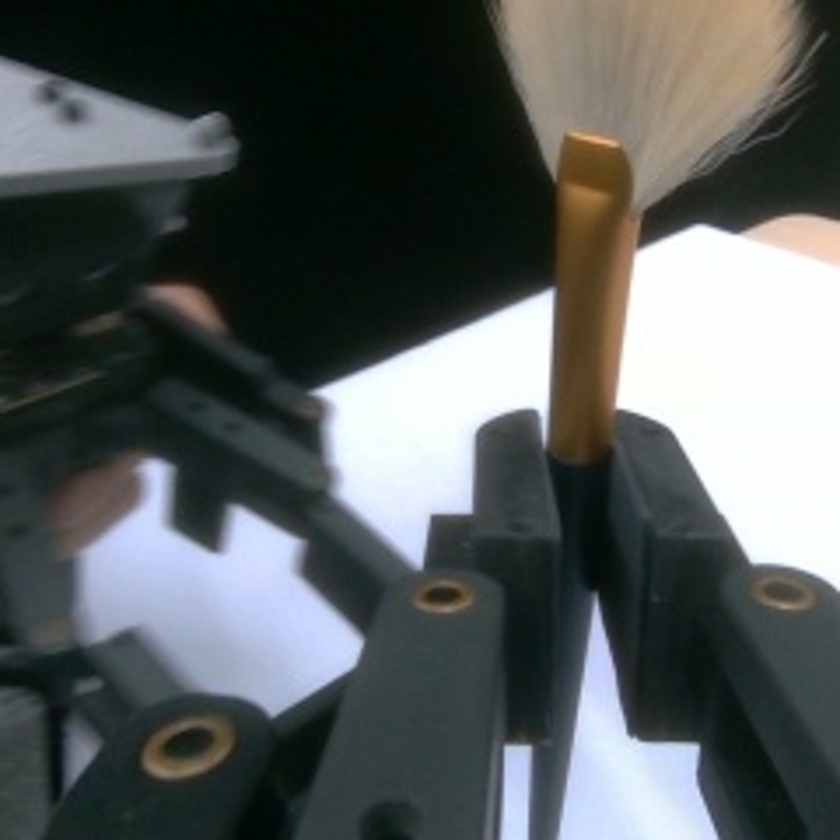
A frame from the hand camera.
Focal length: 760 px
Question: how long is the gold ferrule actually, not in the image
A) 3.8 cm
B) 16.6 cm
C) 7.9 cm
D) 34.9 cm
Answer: A

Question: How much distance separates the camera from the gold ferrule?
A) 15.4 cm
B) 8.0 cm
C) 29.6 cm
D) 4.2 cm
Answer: B

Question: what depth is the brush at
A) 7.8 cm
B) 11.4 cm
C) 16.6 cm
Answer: A

